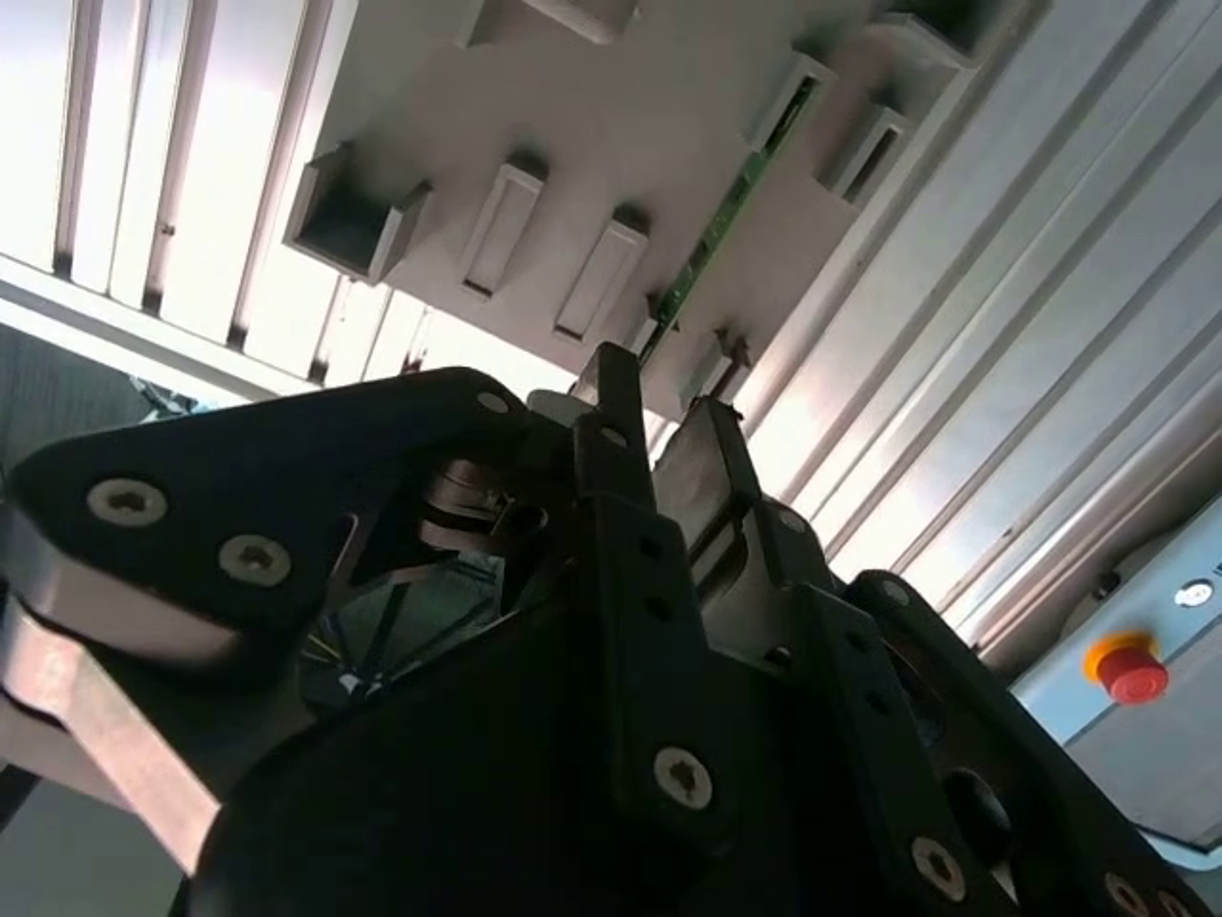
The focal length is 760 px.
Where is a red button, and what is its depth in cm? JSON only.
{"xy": [1135, 677], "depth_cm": 36.9}
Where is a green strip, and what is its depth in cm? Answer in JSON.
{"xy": [753, 170], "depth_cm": 29.2}
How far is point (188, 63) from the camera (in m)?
0.29
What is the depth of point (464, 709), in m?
0.07
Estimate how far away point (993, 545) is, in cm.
40.4
